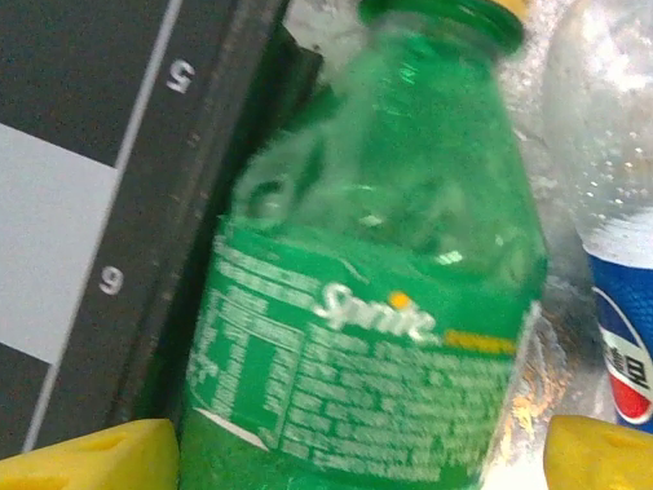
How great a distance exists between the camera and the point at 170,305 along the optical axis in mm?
95

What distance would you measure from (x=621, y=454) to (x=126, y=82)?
3.98 inches

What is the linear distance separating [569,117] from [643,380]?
0.217 feet

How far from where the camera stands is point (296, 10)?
0.129 metres

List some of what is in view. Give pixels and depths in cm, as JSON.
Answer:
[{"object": "black-and-white checkered board", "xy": [48, 164], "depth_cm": 9.6}]

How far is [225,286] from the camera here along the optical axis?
3.16 inches

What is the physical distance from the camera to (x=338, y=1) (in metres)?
0.127

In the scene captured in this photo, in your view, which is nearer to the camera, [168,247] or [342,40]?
[168,247]

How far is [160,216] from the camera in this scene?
3.69 inches

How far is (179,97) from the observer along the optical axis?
0.092 metres

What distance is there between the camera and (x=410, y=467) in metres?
0.075

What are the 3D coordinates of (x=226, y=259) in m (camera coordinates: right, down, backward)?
(-0.016, 0.002, -0.081)

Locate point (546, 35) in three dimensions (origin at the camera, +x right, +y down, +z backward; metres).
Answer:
(0.053, -0.051, -0.120)

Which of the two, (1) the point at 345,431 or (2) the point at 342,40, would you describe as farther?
(2) the point at 342,40

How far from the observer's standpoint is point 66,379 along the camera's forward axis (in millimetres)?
98

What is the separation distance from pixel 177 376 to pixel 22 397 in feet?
0.096

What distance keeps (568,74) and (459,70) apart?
0.166ft

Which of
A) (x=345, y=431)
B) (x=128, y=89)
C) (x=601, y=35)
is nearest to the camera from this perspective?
(x=345, y=431)
